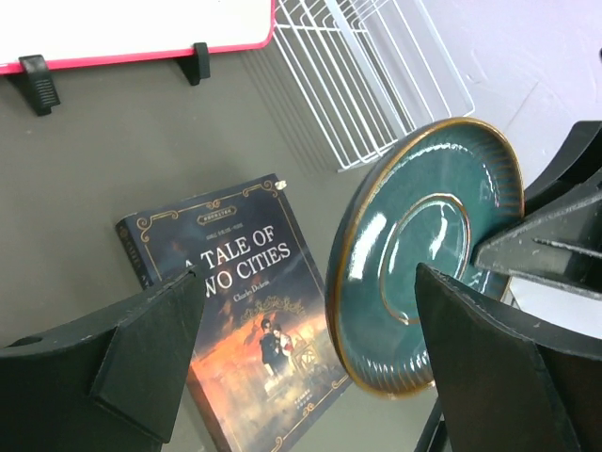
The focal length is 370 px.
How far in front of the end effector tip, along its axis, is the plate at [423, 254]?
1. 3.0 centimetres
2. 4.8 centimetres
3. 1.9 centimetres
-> 1.
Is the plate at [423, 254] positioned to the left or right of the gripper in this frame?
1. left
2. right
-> 2.
